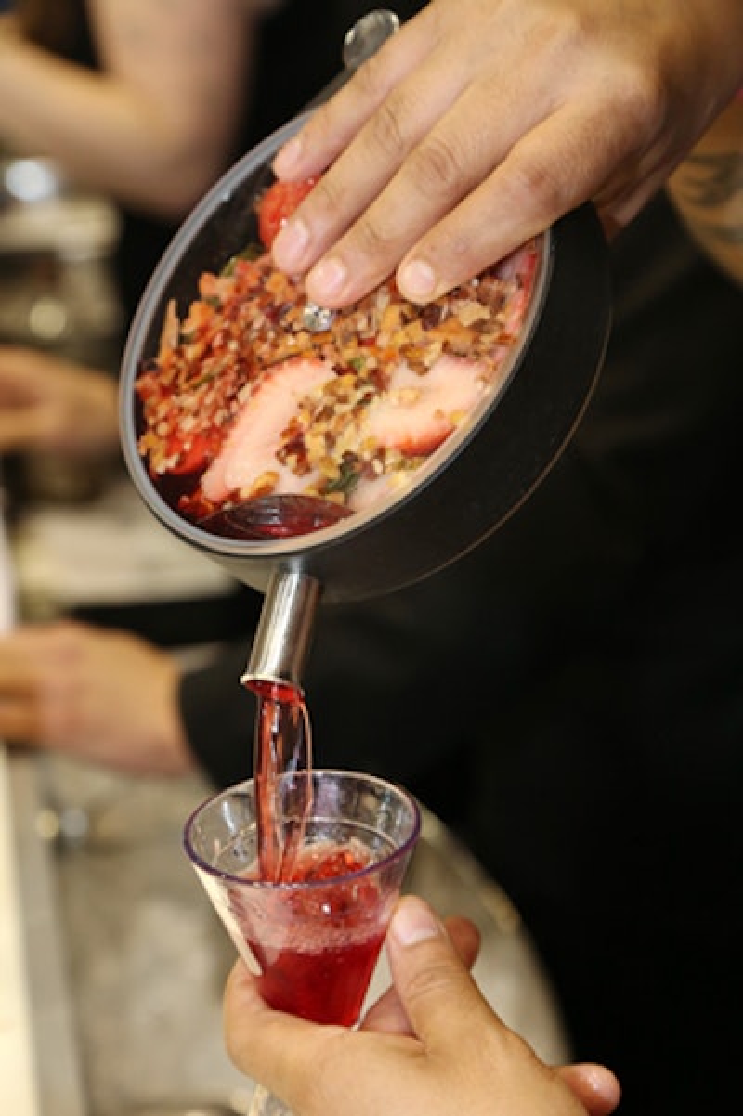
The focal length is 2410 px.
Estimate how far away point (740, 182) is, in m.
0.890
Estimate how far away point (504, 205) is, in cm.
72.1
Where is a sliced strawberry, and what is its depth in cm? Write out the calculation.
Location: (264, 431)
Edges: (218, 502), (309, 359)
Apparent size = √((309 - 218)² + (502 - 359)²) = 169 px
Actual size ≈ 5.3 cm
Depth = focal length × actual size / apparent size = 2410 × 5.3 / 169 = 75.6 cm
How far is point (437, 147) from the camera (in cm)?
73.3
